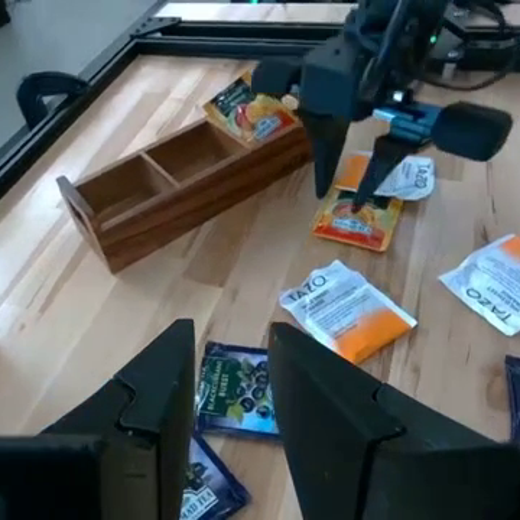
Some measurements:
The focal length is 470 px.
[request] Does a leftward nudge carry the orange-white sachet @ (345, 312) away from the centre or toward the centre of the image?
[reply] toward the centre
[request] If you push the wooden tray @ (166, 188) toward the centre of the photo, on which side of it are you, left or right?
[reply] left
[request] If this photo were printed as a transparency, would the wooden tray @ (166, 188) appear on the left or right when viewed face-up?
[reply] left
